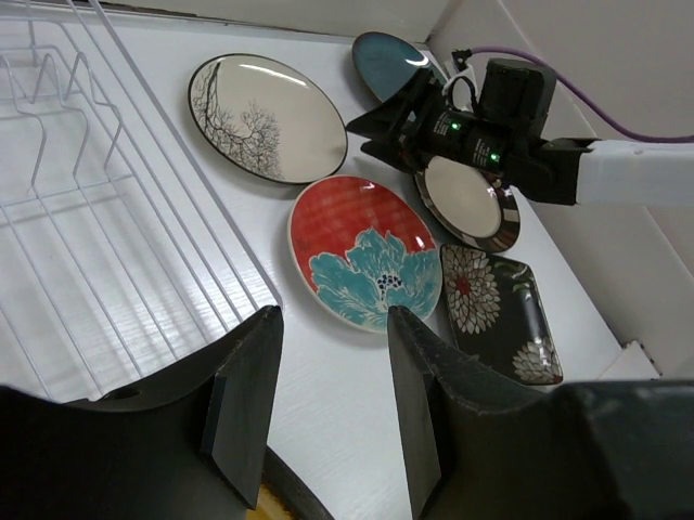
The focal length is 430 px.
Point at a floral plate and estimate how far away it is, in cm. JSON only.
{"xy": [364, 255], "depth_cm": 53.2}
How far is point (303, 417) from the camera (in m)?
0.410
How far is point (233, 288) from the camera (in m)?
0.436
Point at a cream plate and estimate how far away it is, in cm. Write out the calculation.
Pixel: (258, 111)
Edges: (197, 71), (339, 166)
Size in pixels = √((339 - 197)² + (166 - 71)²) = 171 px
Actual size ≈ 21.2 cm
Depth = focal length × actual size / size in pixels = 430 × 21.2 / 171 = 53.3 cm
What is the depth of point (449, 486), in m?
0.068
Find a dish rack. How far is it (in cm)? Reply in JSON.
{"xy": [128, 268], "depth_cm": 39.3}
